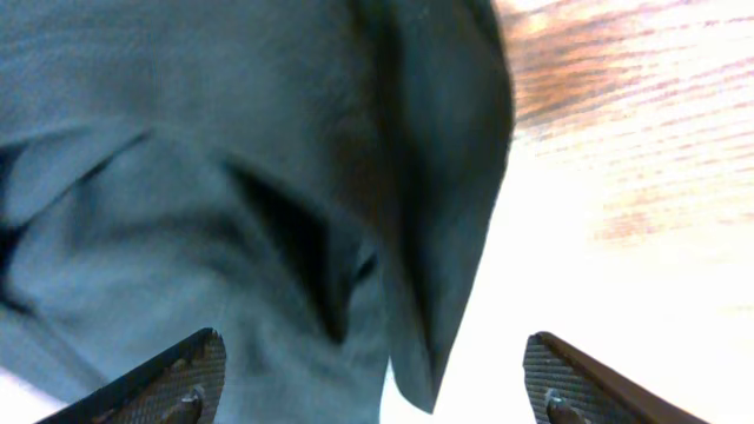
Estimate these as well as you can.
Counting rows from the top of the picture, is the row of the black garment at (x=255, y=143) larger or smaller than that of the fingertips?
The row number is smaller for the black garment at (x=255, y=143).
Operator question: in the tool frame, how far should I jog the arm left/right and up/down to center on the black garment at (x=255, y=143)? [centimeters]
The sideways and vertical offset from the gripper's axis to the black garment at (x=255, y=143) is 4.5 cm to the left and 3.4 cm up.
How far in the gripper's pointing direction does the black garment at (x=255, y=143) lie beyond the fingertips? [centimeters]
The remaining forward travel before the fingers are even with the black garment at (x=255, y=143) is 7.1 cm.
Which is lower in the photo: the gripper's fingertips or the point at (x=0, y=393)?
In the photo, the point at (x=0, y=393) appears lower than the gripper's fingertips.
